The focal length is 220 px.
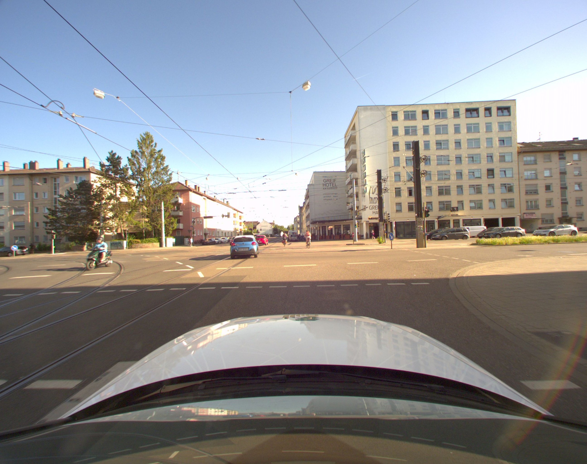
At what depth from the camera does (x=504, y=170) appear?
40.5 m

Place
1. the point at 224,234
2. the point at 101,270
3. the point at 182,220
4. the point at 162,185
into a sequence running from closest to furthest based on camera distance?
the point at 101,270, the point at 162,185, the point at 182,220, the point at 224,234

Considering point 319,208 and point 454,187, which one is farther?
point 319,208

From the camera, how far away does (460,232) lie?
91.3 feet

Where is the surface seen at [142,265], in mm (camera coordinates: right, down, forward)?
(-8386, 1859, 11843)

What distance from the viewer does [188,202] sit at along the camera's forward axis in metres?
48.2

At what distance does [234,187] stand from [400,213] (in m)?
31.4

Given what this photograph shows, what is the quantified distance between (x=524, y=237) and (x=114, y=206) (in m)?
55.6

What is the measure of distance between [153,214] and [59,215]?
15.4m

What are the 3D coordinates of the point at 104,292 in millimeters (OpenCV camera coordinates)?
(-5286, 1671, 6022)

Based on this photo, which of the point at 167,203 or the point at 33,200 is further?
the point at 33,200

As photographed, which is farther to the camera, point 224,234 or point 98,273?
point 224,234

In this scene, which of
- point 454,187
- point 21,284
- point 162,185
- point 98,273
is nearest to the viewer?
point 21,284

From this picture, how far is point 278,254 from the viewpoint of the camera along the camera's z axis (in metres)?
15.3

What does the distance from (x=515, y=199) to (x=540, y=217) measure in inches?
233

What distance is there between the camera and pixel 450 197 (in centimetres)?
4018

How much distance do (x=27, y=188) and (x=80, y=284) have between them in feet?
187

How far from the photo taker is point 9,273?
10556 millimetres

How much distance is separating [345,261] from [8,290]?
12.1 metres

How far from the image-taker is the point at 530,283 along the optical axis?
218 inches

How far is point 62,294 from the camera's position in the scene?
5.89 meters

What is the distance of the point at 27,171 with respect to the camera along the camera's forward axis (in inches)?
1715

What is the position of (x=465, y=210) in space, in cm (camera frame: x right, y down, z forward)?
(3066, -365, 4010)
